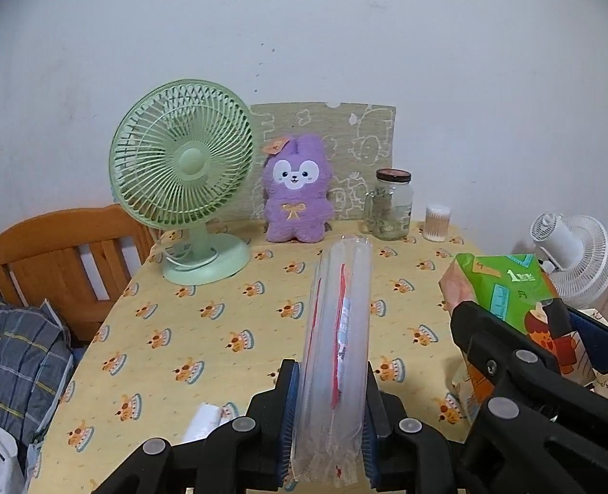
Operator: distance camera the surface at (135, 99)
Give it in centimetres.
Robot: 53.8 centimetres
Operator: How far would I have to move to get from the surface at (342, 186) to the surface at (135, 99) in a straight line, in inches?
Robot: 21.0 inches
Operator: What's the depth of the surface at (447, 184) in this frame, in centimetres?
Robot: 66.7 centimetres
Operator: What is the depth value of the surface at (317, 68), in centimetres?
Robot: 55.0 centimetres
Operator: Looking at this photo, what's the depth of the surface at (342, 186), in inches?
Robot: 26.4 inches
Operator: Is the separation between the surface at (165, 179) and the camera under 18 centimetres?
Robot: no
